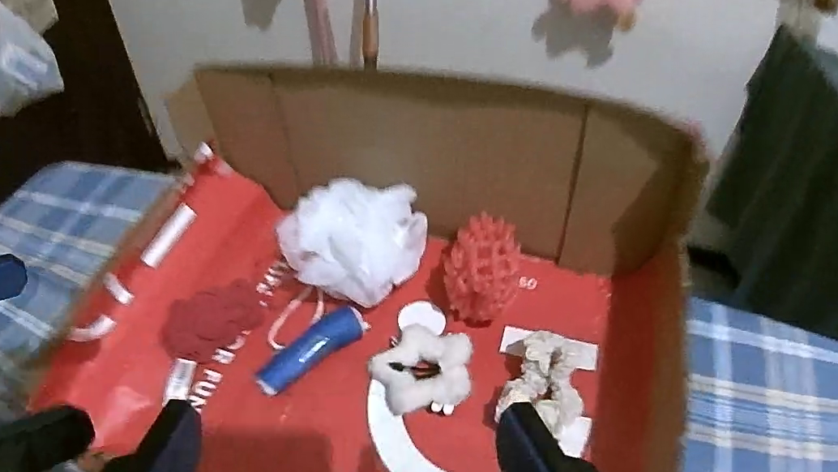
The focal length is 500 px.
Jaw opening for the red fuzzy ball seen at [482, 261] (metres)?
Something like 0.048 m.
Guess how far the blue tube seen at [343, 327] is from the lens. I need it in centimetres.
31.5 cm from the camera.
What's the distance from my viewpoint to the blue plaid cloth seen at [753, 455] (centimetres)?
Looks like 22.6 cm.
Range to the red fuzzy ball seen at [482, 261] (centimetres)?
About 28.5 cm from the camera.
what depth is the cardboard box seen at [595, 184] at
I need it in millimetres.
It's roughly 286 mm from the lens.
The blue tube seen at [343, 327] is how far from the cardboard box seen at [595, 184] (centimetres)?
I'd say 18.6 cm.
